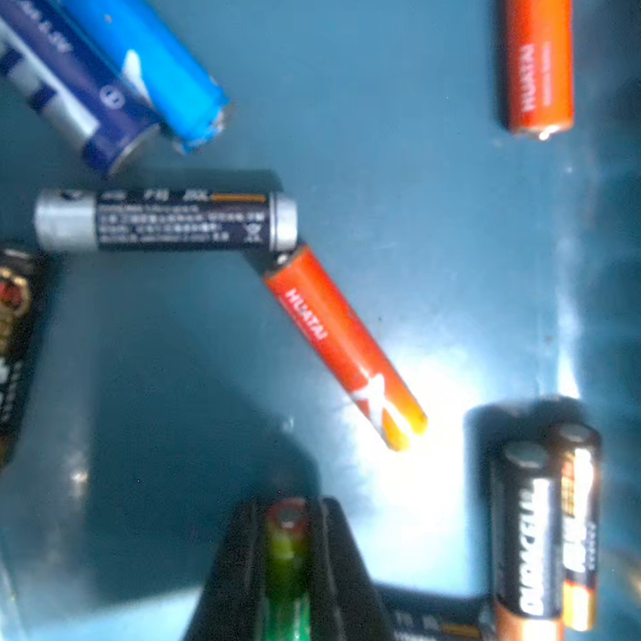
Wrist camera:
**From where this photo was taken, how far away is the orange battery at <299, 281> in cm? Return JSON.**
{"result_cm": 8.0}

**Give the true size of the orange battery at <299, 281> along its longest axis. In cm, please. Return JSON.**
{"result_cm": 4.3}

